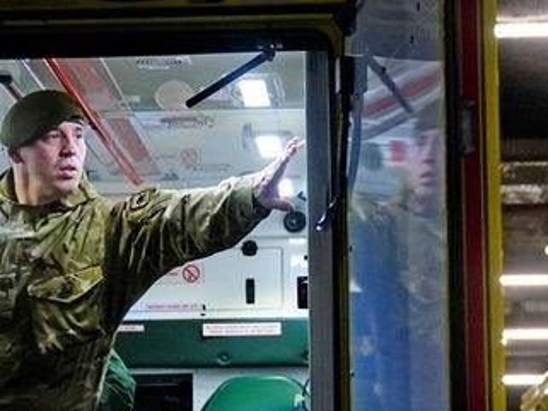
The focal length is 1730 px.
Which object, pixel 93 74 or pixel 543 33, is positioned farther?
pixel 543 33

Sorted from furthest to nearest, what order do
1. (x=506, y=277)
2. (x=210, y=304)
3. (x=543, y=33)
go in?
(x=506, y=277) > (x=543, y=33) > (x=210, y=304)

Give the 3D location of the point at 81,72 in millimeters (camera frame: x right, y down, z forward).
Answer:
(-710, -489, 6436)

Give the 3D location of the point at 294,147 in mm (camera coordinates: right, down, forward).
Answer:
(50, -139, 4162)

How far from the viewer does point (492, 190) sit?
278 cm

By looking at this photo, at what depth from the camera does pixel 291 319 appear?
7573mm

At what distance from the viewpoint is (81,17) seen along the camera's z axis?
390 cm

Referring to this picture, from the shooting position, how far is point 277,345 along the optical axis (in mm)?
7554

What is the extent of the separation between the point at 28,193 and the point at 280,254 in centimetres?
241

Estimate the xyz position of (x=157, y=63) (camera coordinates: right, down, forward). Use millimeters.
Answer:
(-414, -506, 6241)

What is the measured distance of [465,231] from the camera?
2.77m

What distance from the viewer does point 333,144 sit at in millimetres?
3749

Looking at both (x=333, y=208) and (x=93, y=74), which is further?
(x=93, y=74)

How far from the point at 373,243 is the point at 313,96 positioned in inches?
21.1

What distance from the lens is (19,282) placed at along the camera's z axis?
5252mm

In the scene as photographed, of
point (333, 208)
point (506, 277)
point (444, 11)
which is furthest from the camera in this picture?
point (506, 277)

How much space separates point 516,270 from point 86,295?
14670 mm

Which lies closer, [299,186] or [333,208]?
[333,208]

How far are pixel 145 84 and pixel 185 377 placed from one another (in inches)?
70.6

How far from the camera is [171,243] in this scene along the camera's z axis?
507 centimetres

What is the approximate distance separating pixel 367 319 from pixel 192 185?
4276 millimetres

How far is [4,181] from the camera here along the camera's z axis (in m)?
5.57

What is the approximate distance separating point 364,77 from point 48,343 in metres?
2.01
